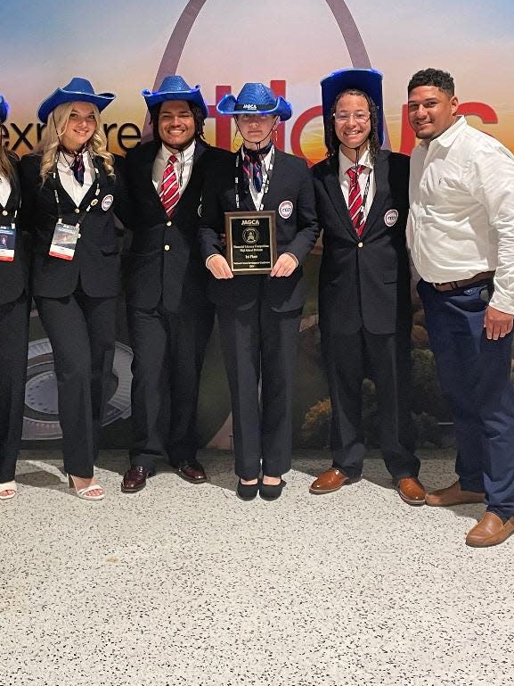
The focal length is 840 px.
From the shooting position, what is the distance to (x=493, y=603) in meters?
3.05

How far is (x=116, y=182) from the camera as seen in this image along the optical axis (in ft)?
12.0

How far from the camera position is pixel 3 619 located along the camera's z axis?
2908mm

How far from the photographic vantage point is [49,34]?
152 inches

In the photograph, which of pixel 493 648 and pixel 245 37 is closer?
pixel 493 648

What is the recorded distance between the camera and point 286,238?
11.9 ft

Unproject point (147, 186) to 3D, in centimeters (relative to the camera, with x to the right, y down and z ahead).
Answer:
(-49, -69, 368)

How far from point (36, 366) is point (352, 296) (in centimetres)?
165

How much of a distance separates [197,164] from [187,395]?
1.07 meters

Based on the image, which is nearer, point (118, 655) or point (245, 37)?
point (118, 655)

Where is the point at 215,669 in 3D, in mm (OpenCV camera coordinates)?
(-131, 1009, 2665)

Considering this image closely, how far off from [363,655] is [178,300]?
169cm

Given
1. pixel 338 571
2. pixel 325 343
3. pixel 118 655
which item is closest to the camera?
pixel 118 655

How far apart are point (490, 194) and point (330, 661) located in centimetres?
180

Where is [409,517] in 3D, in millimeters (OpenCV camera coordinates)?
(653, 748, 3687)

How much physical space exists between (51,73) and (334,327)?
1802 millimetres

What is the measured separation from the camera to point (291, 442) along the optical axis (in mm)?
4160

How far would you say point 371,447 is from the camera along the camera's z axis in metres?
4.35

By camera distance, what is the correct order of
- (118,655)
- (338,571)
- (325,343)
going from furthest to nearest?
(325,343), (338,571), (118,655)

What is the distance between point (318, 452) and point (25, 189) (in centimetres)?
194

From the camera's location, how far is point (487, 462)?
356cm

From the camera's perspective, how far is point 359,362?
381 centimetres
